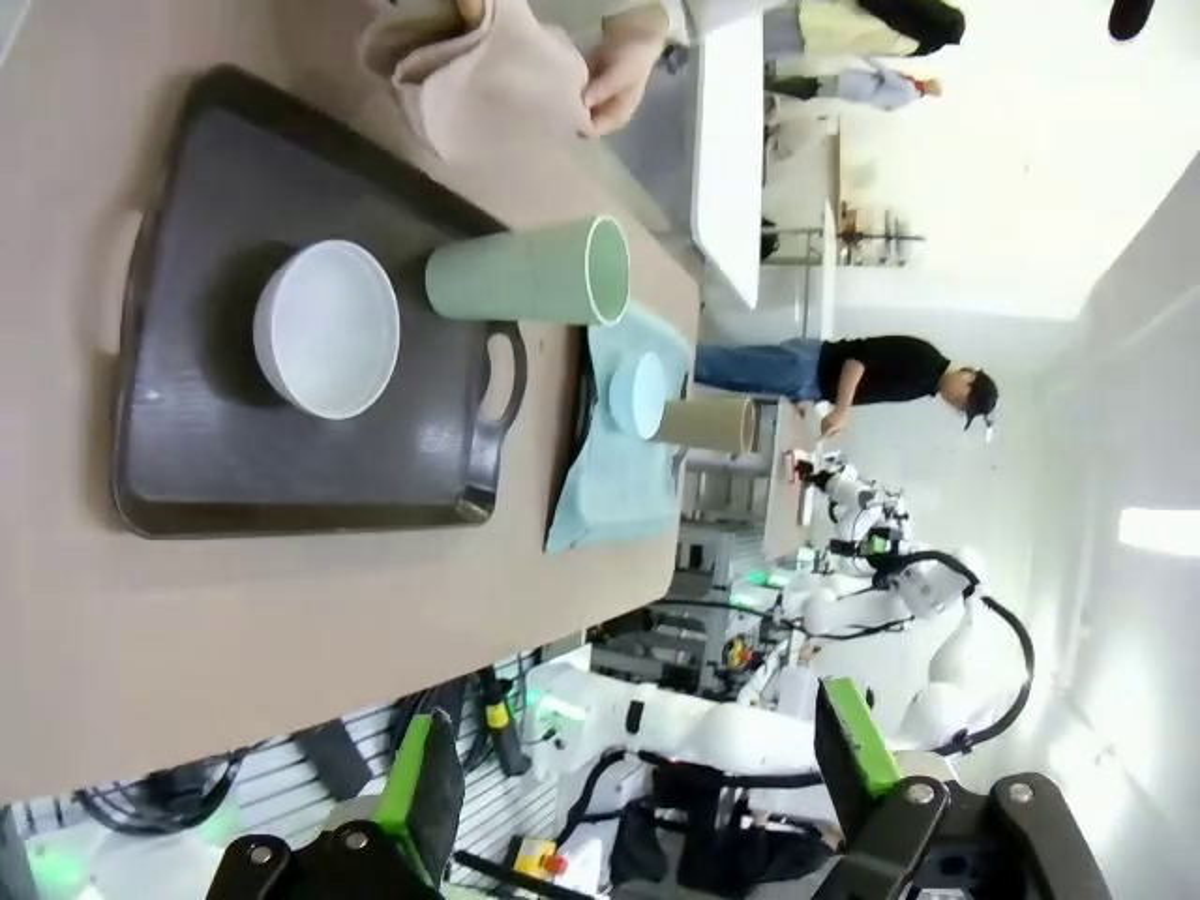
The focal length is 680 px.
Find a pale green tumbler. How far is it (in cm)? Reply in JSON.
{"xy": [559, 272], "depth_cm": 50.0}
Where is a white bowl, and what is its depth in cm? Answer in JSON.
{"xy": [327, 317], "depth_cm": 45.0}
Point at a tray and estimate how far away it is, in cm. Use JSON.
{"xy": [269, 179], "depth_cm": 42.5}
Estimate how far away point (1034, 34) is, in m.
2.608
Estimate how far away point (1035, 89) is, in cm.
271.5
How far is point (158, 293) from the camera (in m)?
0.359
